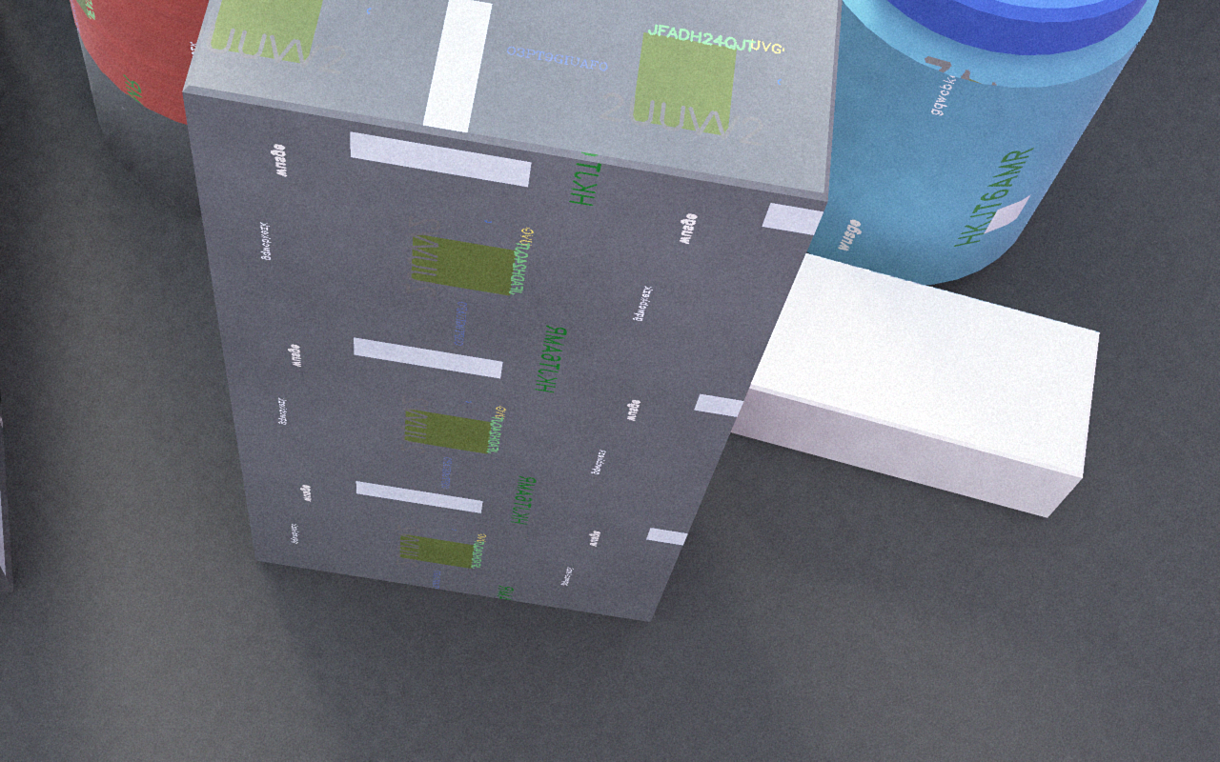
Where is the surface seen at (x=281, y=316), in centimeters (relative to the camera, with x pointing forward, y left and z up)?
(29.6, 5.6, 1.1)

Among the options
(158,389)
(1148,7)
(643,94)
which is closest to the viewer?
(643,94)

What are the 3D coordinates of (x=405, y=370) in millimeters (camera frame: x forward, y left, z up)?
(308, 36, 2)

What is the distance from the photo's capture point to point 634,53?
255mm

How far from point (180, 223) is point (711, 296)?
0.208 metres

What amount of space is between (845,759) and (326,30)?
221mm

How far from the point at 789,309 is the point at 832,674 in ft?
0.286

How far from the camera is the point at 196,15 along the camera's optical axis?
368mm

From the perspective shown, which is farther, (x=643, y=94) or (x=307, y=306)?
(x=307, y=306)

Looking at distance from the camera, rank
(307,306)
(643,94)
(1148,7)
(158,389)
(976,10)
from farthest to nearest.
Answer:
(158,389)
(1148,7)
(976,10)
(307,306)
(643,94)

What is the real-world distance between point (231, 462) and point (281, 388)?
97mm

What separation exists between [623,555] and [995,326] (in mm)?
117

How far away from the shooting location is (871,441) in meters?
0.417

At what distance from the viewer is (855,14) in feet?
1.244

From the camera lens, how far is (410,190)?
25.8 cm

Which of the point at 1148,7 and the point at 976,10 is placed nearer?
the point at 976,10

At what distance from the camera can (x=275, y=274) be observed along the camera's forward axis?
28.4 cm

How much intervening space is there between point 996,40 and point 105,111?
215mm

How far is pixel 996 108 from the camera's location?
38.2 centimetres

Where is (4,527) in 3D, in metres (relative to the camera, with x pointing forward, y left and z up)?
(0.388, 0.135, -0.033)

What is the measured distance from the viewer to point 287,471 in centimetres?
35.3

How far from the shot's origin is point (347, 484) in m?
0.355

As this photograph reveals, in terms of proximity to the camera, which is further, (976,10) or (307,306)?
(976,10)
